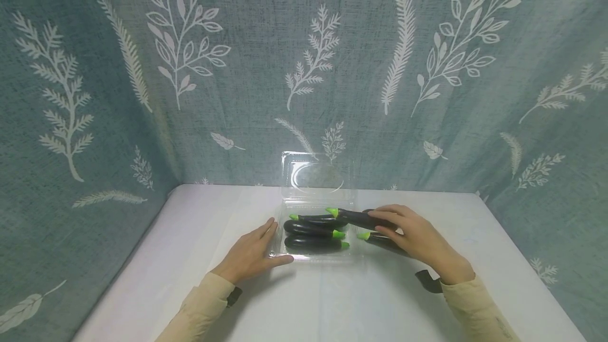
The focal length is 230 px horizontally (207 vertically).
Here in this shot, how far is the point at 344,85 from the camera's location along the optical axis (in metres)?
0.59

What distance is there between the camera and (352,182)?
740 mm

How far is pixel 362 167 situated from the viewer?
0.72 m

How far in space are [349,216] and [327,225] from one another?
12.8 cm

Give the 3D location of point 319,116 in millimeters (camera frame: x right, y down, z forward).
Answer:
(22, -167, 636)

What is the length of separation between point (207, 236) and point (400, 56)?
687 millimetres

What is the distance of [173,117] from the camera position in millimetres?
626

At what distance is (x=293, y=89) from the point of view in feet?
1.96

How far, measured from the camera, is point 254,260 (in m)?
0.46

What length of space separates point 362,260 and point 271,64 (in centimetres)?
57.9

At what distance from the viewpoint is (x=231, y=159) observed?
711mm

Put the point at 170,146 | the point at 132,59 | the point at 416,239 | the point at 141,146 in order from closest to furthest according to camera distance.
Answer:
the point at 416,239
the point at 132,59
the point at 141,146
the point at 170,146

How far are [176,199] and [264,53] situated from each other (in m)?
0.53

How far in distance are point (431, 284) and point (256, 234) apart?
372 mm

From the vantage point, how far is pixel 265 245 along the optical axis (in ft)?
1.64

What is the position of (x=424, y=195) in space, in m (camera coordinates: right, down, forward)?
(0.374, 0.091, 0.766)

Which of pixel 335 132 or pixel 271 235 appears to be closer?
pixel 271 235

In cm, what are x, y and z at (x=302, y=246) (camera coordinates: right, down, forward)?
(-2.4, 21.4, 58.9)

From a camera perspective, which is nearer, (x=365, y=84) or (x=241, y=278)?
(x=241, y=278)

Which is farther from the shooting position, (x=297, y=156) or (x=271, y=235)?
(x=297, y=156)

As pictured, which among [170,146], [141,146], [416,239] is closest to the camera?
[416,239]

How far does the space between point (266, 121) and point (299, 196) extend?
0.27 meters

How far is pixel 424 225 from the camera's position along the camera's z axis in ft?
1.38
